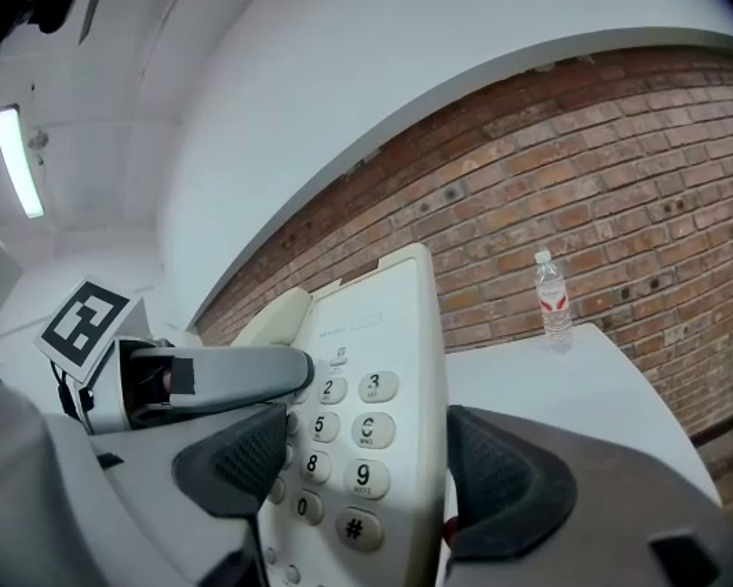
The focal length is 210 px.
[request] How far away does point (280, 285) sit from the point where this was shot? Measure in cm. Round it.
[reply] Close to 103 centimetres.
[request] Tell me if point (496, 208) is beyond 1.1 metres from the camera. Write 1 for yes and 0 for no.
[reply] 0
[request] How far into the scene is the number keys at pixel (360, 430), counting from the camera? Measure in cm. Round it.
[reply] Estimated at 7 centimetres.
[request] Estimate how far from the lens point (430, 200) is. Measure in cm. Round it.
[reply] Estimated at 58 centimetres.
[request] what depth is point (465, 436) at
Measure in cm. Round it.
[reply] Depth: 6 centimetres.
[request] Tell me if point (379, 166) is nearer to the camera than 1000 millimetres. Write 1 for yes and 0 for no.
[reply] 1
